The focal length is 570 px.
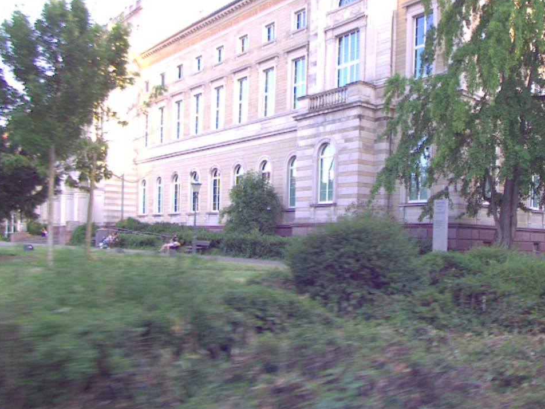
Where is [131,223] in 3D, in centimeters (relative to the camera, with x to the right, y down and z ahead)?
(-1222, 161, 5114)

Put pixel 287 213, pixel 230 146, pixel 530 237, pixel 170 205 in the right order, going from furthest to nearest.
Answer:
pixel 170 205, pixel 230 146, pixel 287 213, pixel 530 237

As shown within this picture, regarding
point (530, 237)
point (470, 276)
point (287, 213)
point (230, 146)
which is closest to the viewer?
point (470, 276)

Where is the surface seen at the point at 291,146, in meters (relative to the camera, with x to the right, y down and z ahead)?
(1.33, -3.63, 37.55)

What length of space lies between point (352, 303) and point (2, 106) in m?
12.2

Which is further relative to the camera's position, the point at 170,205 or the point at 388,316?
the point at 170,205

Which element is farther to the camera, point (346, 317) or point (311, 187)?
point (311, 187)

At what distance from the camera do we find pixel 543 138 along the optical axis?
18.7m

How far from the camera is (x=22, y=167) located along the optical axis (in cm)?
2432

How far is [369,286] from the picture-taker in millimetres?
8201

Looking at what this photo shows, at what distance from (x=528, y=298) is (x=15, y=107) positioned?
12707 millimetres

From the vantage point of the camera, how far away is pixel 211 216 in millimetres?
45302

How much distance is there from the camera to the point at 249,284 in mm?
6757

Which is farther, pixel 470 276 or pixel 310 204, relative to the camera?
pixel 310 204

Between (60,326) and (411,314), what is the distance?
4.86 m

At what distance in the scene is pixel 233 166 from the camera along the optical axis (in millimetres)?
43076

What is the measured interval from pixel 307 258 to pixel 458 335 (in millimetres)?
2429

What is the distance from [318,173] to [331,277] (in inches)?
973

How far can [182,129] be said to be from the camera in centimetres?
4997

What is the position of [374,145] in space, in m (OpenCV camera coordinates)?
(5.53, -3.08, 30.66)

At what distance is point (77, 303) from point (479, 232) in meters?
26.0

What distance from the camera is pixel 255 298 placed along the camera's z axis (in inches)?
250

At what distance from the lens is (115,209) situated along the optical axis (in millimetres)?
56029
